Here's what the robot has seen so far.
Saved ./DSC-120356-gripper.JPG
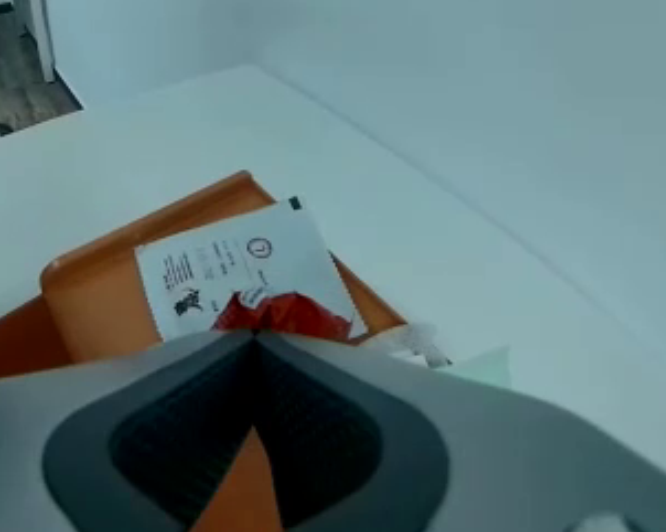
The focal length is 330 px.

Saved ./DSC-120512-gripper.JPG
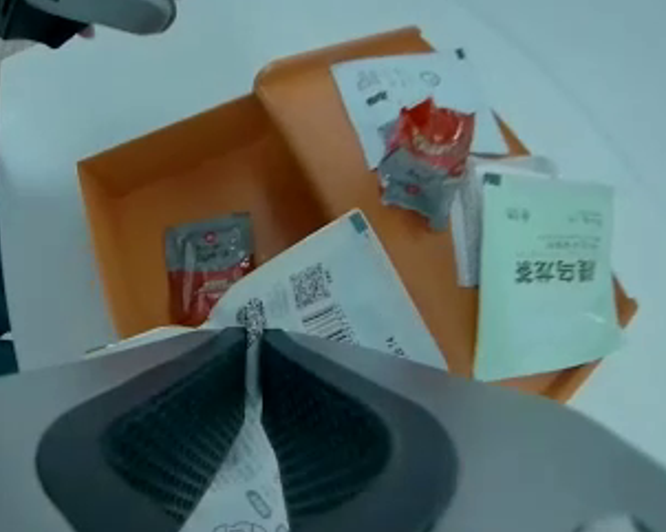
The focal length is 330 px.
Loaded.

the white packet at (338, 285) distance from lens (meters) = 0.124
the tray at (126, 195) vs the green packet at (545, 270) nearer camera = green packet
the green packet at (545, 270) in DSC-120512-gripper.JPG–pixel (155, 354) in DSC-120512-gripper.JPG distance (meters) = 0.175
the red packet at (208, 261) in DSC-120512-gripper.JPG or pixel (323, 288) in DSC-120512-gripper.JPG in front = pixel (323, 288) in DSC-120512-gripper.JPG
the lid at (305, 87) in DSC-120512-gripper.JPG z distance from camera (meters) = 0.188
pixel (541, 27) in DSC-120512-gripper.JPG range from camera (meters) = 0.326
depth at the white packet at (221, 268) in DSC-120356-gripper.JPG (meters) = 0.160
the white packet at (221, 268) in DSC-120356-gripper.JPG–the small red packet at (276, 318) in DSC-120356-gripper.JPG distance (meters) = 0.054
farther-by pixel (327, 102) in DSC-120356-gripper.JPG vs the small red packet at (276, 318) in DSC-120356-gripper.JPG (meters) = 0.302
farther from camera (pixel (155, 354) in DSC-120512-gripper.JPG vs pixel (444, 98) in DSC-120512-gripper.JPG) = pixel (444, 98) in DSC-120512-gripper.JPG
